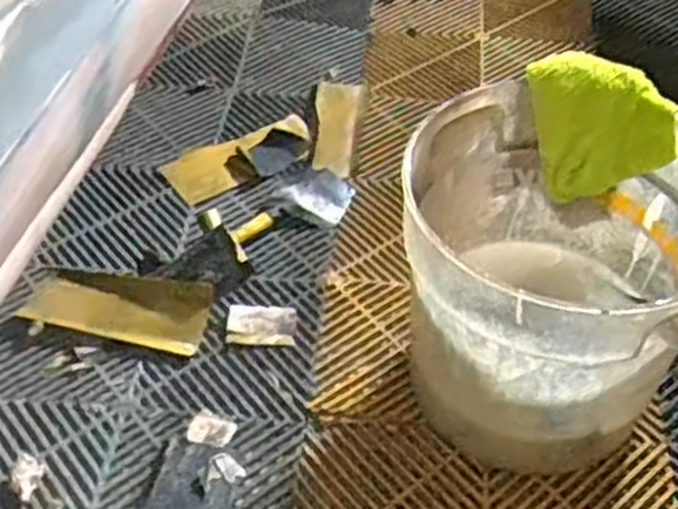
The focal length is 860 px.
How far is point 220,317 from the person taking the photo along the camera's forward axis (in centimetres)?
99.9

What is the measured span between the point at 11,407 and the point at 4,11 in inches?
19.65

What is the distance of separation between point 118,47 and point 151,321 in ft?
1.18

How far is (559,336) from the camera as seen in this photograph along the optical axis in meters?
0.68

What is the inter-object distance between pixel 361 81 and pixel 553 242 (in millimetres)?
447

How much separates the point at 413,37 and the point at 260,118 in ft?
0.96

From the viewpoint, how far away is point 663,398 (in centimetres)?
92.4

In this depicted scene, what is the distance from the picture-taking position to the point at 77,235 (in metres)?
1.09

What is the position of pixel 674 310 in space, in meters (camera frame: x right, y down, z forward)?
(0.261, 0.043, 0.659)

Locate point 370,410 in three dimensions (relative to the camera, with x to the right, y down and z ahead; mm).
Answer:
(34, 170, 933)

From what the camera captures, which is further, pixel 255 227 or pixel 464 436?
pixel 255 227

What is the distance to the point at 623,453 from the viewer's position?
2.902ft

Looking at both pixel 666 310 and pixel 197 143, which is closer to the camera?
pixel 666 310

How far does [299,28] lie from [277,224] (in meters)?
0.42

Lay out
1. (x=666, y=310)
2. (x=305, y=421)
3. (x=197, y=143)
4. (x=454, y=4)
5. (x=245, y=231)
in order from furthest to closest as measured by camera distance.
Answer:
1. (x=454, y=4)
2. (x=197, y=143)
3. (x=245, y=231)
4. (x=305, y=421)
5. (x=666, y=310)

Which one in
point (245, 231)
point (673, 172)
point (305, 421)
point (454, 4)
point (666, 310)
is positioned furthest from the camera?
point (454, 4)

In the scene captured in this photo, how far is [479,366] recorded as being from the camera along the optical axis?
76.5 centimetres

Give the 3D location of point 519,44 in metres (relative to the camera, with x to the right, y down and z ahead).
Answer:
(0.276, -0.321, 1.305)

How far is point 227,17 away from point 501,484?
2.785ft

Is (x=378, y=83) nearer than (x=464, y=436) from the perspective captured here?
No

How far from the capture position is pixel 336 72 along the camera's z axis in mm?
1283

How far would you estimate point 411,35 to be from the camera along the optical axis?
1349mm

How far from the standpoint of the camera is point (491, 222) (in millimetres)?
953
